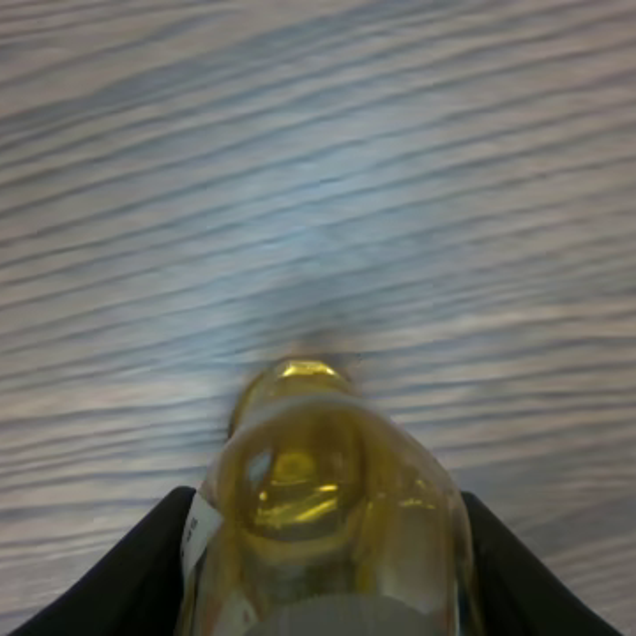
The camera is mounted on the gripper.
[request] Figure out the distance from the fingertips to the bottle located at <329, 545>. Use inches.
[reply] 0.7 in
